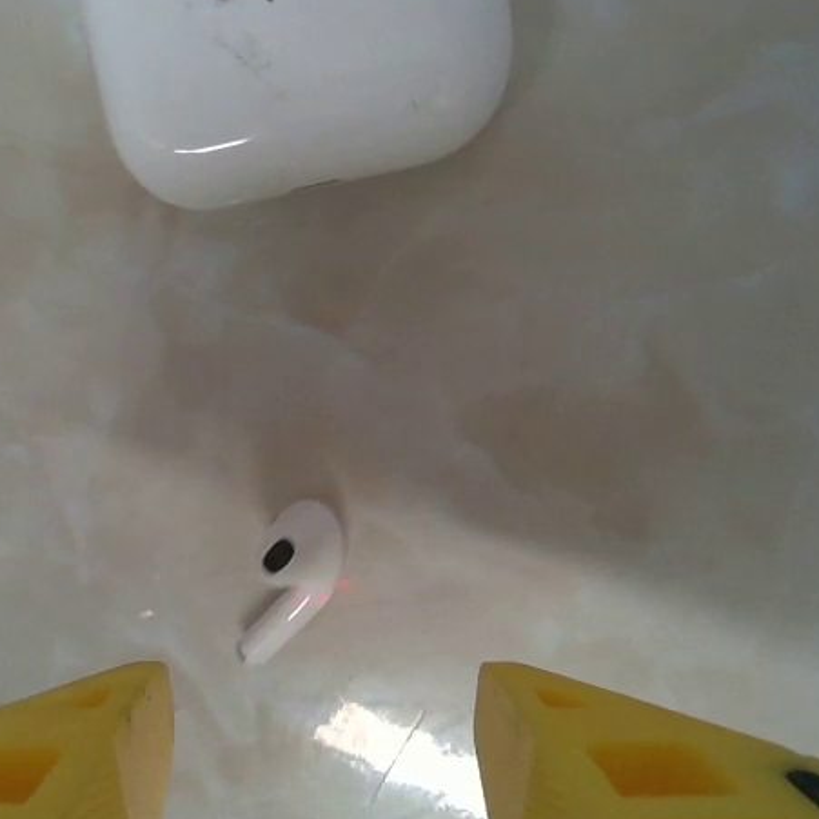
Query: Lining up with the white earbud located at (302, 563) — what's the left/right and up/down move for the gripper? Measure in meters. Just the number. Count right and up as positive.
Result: (-0.003, 0.002)
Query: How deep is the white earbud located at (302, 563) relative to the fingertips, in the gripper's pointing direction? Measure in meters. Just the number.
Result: 0.026
